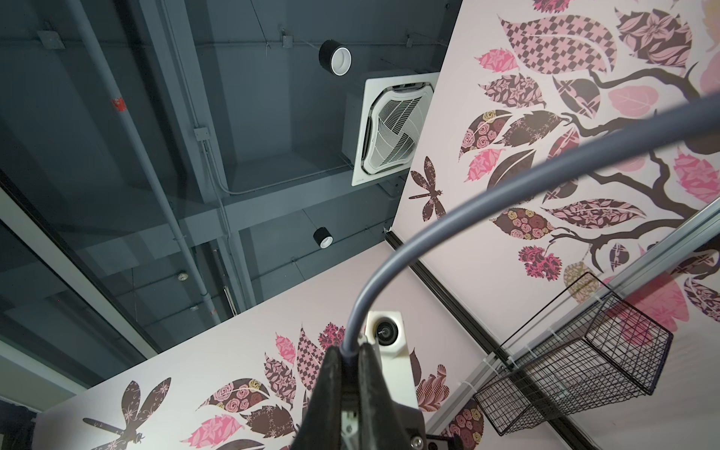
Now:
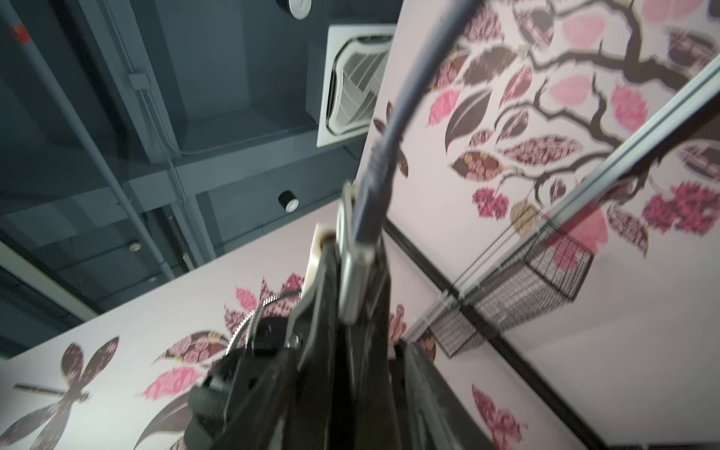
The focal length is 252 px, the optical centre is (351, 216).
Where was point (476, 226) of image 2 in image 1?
[526, 284]
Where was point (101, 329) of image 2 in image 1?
[156, 369]
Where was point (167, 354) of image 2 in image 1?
[211, 400]
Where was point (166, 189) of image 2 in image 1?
[215, 226]
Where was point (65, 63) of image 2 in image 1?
[145, 120]
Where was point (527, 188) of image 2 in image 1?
[582, 250]
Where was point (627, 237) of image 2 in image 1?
[715, 316]
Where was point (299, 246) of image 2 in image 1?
[335, 291]
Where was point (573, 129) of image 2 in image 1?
[632, 194]
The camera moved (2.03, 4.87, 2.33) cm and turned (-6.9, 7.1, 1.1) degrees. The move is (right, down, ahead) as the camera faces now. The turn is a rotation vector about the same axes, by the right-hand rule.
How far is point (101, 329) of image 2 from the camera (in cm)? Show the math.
Match in image 1: (156, 369)
Lens distortion: small, but non-square pixels can throw off triangulation
Depth: about 58.1 cm
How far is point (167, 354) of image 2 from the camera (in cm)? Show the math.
Match in image 1: (211, 400)
Lens distortion: small, but non-square pixels can throw off triangulation
Depth: about 57.6 cm
